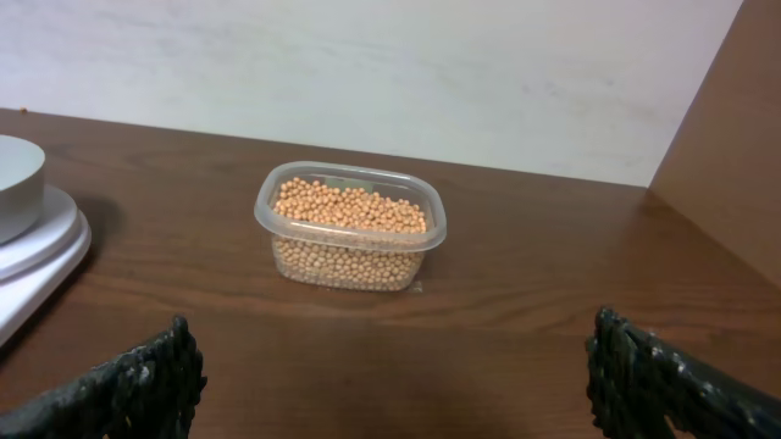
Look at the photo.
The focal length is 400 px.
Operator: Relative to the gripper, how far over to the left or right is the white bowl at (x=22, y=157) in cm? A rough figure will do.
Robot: Close to 28 centimetres left.
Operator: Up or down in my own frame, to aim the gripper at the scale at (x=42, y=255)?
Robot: Go down.
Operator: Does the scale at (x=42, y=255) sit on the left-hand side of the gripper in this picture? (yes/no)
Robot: Yes
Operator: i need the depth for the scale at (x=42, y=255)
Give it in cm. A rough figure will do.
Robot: The depth is 28 centimetres.
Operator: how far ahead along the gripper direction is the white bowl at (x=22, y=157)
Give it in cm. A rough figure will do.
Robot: Looks like 22 centimetres.
